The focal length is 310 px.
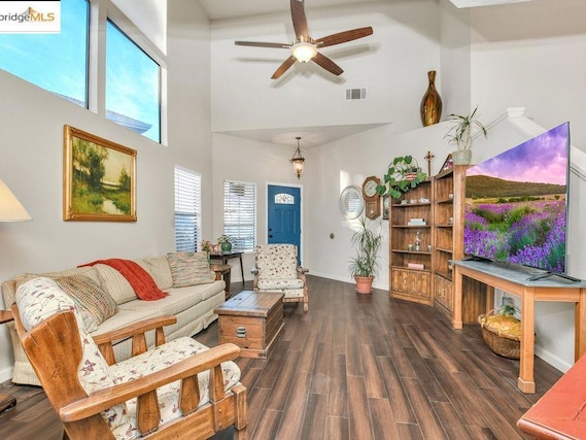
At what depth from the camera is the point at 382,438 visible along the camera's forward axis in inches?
67.6

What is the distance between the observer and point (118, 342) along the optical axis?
230 centimetres

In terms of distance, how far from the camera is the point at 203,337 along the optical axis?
3297mm

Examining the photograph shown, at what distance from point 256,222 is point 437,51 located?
461cm

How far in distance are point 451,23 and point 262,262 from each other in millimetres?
4768

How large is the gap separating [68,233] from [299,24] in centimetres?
332

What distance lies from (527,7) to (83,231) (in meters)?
6.04

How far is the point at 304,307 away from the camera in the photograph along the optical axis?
13.6ft

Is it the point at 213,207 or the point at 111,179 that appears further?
the point at 213,207

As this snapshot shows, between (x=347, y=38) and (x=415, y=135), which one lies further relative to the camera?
(x=415, y=135)

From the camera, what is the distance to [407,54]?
5.45 metres

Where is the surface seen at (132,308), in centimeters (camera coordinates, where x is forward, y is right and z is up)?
(280, -148, -81)

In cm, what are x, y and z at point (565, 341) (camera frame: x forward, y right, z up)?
(248, 217, -97)

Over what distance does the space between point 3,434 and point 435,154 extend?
215 inches

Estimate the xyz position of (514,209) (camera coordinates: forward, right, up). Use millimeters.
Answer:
(2616, 1860, 86)

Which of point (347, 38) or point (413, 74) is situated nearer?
point (347, 38)

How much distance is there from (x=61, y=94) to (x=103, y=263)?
1.68 meters

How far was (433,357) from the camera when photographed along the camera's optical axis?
276cm

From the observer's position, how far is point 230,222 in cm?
633

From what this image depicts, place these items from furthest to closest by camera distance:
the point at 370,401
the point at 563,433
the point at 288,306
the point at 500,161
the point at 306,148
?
the point at 306,148 → the point at 288,306 → the point at 500,161 → the point at 370,401 → the point at 563,433

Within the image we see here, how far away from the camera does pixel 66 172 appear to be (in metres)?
2.85

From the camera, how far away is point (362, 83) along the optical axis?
18.4 feet

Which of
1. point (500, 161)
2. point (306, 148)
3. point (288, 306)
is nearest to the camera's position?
point (500, 161)
